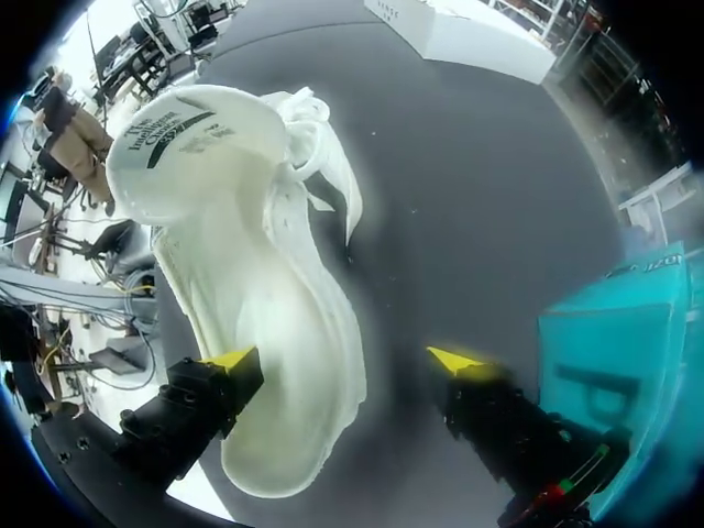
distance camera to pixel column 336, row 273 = 18.7cm
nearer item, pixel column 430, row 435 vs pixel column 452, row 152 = pixel column 430, row 435
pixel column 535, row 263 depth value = 17.8cm
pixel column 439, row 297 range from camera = 17.9cm
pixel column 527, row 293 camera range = 17.3cm
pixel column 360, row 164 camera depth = 20.2cm
